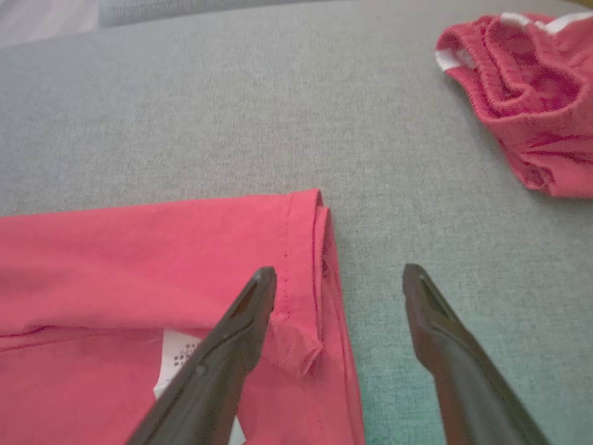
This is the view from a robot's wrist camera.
depth from camera for the surface at column 542, row 45
Answer: The surface at column 542, row 45 sits about 0.170 metres away.
Say how far the surface at column 174, row 308 is from the surface at column 456, row 259.
Answer: About 0.134 metres, straight-line.
distance from the surface at column 542, row 45 to the surface at column 33, row 390?
Answer: 0.309 metres or so.
Check which of the surface at column 476, row 380 and the surface at column 101, row 247 is farther from the camera.
Answer: The surface at column 101, row 247 is further away.
